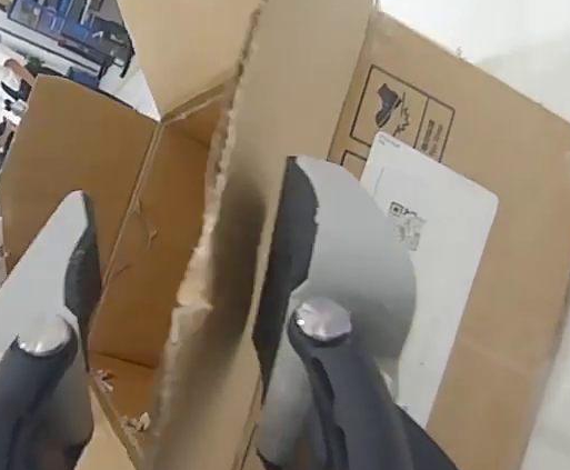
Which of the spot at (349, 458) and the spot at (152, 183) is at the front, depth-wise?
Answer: The spot at (349, 458).
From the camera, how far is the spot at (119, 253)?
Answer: ~0.467 m.
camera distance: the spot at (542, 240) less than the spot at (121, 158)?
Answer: Yes.
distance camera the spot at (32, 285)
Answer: ~0.090 m.
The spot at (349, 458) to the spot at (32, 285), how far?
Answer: ~0.060 m.
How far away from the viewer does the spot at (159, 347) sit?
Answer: ~0.493 m.
